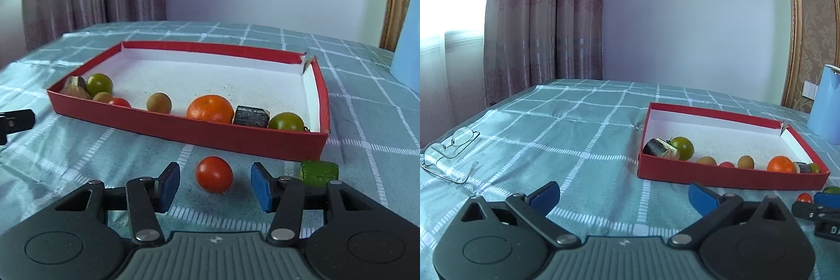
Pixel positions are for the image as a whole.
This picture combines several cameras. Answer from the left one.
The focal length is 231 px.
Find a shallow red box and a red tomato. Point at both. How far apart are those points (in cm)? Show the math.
Shallow red box: pixel (188, 128), depth ~ 19.5 cm
Red tomato: pixel (214, 174), depth ~ 15.8 cm
Difference in the image plane ~ 3.8 cm
Depth difference = 19.5 - 15.8 = 3.7 cm
Total distance = sqrt(difference in the image plane**2 + depth difference**2) = sqrt(3.8**2 + 3.7**2) = 5.3 cm
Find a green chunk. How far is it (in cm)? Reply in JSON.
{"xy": [318, 172], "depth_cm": 14.8}
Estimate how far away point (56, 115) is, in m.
0.24
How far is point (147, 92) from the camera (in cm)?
28.5
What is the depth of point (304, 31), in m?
1.01
